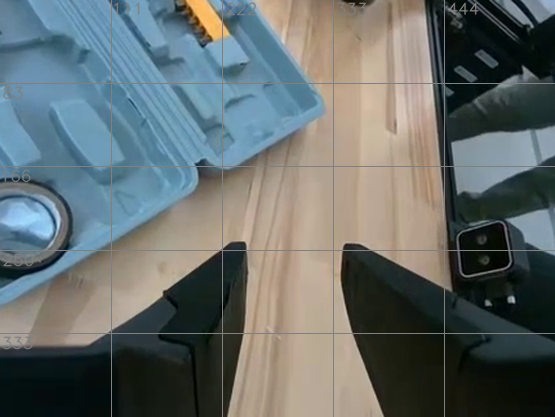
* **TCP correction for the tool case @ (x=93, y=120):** Left: 0.103 m and up: 0.013 m
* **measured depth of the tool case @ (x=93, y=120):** 0.226 m
